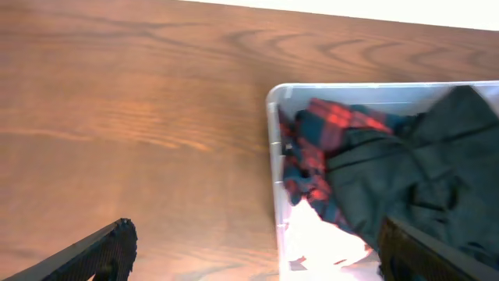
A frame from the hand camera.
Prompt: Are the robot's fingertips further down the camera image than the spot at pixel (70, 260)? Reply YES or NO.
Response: NO.

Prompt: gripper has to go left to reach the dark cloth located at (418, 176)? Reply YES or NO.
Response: NO.

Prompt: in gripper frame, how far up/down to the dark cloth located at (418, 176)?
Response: 10.8cm down.

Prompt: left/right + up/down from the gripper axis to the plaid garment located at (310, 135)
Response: 8.1cm to the right / 7.4cm down.

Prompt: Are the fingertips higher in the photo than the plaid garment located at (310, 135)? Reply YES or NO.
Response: NO.

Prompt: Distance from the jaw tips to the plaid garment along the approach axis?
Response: Roughly 24.4cm.

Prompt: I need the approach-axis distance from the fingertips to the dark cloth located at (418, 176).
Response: Roughly 19.6cm.

